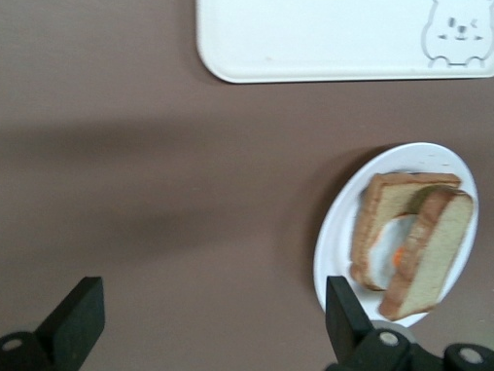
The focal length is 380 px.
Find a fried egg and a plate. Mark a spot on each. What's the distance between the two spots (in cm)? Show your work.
Fried egg: pixel (386, 251), depth: about 39.6 cm
Plate: pixel (416, 157), depth: about 39.4 cm
Offset across the image: about 10.4 cm
Depth offset = 39.6 - 39.4 = 0.2 cm
Total distance = sqrt(offset across the image^2 + depth offset^2) = sqrt(10.4^2 + 0.2^2) = 10.4 cm
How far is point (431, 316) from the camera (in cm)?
50.4
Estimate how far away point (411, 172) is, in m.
0.409
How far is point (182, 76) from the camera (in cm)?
31.2
